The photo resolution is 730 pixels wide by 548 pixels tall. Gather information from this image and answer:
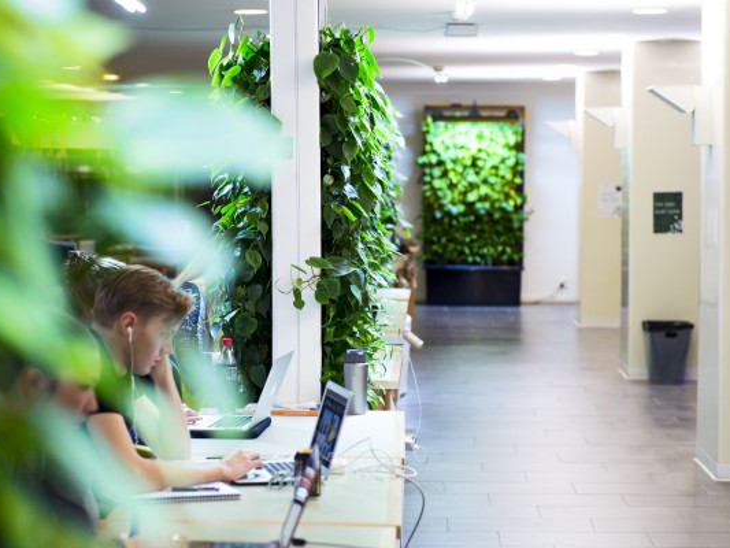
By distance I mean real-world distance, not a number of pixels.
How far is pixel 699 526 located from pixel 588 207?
8.89 metres

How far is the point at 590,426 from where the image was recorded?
8637 mm

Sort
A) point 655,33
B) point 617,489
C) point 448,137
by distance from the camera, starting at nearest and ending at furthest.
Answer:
1. point 617,489
2. point 655,33
3. point 448,137

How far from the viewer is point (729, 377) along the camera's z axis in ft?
23.0

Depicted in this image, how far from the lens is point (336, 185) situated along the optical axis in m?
5.40

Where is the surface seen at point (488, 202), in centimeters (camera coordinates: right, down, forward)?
(181, -105, 1763)

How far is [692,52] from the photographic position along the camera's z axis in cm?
1074

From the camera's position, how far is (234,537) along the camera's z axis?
9.81ft

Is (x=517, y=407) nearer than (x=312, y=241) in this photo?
No

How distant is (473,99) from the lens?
1783 cm

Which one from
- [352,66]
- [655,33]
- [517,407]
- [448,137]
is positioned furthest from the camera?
[448,137]

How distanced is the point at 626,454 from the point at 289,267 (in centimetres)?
337

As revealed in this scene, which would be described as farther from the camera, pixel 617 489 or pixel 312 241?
pixel 617 489

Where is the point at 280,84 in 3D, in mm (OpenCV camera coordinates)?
(-368, -821, 5195)

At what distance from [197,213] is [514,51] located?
12777mm

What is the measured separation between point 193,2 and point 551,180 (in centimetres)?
987

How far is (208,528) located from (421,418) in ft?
19.2

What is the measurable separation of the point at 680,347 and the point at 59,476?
10.5 metres

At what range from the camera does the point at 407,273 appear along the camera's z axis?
12.4 meters

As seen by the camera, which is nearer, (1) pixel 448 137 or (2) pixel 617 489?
(2) pixel 617 489

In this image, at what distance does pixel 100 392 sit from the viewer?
48cm

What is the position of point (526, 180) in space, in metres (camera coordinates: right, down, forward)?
(2.41, -1.40, 17.95)

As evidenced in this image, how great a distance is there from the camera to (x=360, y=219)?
5539 mm
